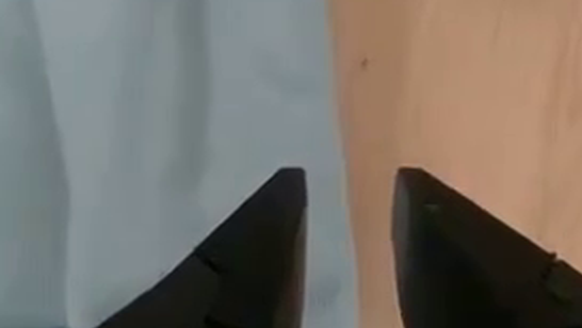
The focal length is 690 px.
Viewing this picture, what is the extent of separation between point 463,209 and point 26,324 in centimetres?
13.1

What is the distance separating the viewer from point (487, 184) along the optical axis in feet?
0.662

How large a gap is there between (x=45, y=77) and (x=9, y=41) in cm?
1.3

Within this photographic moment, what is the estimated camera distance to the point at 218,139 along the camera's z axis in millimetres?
187

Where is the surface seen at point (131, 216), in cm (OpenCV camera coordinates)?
(-4.2, 1.3, 18.3)

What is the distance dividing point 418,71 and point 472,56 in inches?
0.68

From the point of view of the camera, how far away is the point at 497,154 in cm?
20.2

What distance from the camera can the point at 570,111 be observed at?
8.13 inches

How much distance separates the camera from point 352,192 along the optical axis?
19.5 cm

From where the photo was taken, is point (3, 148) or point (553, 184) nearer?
point (3, 148)

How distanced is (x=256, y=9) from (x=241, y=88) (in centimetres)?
2.2

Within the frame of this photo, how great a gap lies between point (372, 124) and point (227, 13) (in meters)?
0.051

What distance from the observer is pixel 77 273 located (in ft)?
0.594

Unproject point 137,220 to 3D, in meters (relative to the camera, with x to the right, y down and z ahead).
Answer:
(-0.040, 0.014, 0.184)

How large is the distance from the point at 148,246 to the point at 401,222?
104 mm

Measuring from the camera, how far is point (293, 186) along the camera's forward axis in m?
0.096

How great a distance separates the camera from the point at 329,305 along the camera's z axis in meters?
0.193

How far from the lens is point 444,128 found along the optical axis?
0.653 ft

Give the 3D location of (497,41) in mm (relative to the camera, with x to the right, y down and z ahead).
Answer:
(61, -36, 202)
